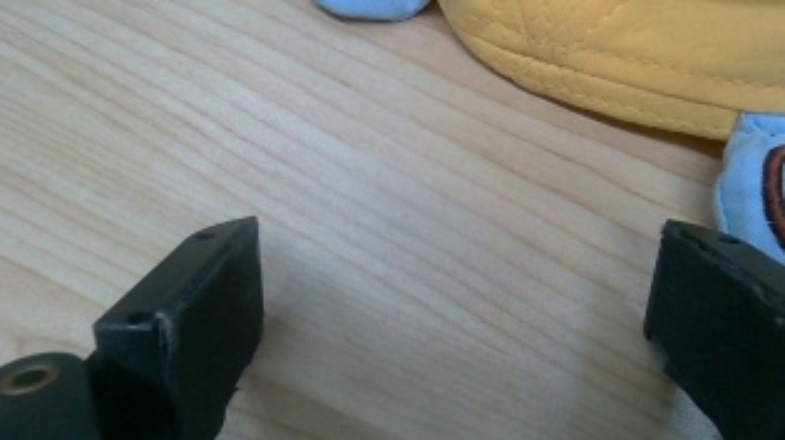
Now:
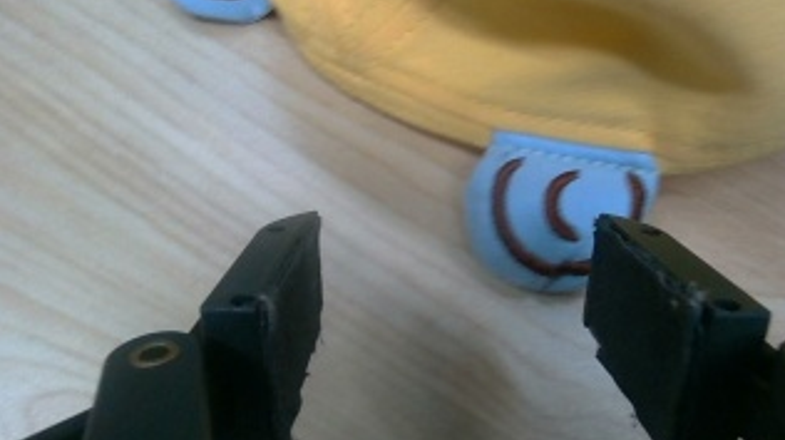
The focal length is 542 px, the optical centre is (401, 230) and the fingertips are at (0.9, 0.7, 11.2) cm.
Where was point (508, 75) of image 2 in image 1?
[770, 40]
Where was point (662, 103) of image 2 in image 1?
out of view
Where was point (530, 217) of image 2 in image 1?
out of view
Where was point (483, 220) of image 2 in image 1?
[754, 222]
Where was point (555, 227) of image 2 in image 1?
out of view
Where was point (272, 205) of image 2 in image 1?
[457, 217]
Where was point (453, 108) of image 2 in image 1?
[682, 91]
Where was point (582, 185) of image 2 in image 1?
out of view
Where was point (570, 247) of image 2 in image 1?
out of view
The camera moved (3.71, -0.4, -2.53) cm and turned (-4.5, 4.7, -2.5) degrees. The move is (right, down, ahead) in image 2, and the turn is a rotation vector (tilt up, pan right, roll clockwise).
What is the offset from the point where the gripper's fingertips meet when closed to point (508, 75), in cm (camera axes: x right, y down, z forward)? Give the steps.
Match in image 1: (770, 40)
Lens distortion: small
With the camera's turn undone = (770, 40) rotated by (4.5, -4.7, 2.5) degrees = (726, 17)
Disparity in x = 726 − 508 = 218 px
Pixels from centre = 726 − 401 = 325 px
Depth = (focal length × move right − pixels from centre × move ahead) / disparity = (542 × 3.71 − 325 × (-2.53)) / 218 = (2010.82 − (-822.25)) / 218 = 2833.07 / 218 = 13.0 cm
Right of the camera = (x − centre x) × depth / focal length = (508 − 401) × 13.0 / 542 = 2.6 cm
Down from the camera = (y − centre y) × depth / focal length = (75 − 230) × 13.0 / 542 = -3.7 cm
From the fingertips = (right, down, depth) − fingertips = (2.6, -3.7, 13.0) − (0.9, 0.7, 11.2) = (1.7, -4.4, 1.8) cm
Between the fingers? no
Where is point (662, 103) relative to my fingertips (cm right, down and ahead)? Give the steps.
Match in image 1: out of view, so can't triangulate
Depth by eye ≈ 12.4 cm
Right of the camera = (x − centre x) × depth / focal length = (662 − 401) × 12.4 / 542 = 6.0 cm
Down from the camera = (y − centre y) × depth / focal length = (103 − 230) × 12.4 / 542 = -2.9 cm
From the fingertips = (right, down, depth) − fingertips = (6.0, -2.9, 12.4) − (0.9, 0.7, 11.2) = (5.1, -3.6, 1.2) cm
Between the fingers? no
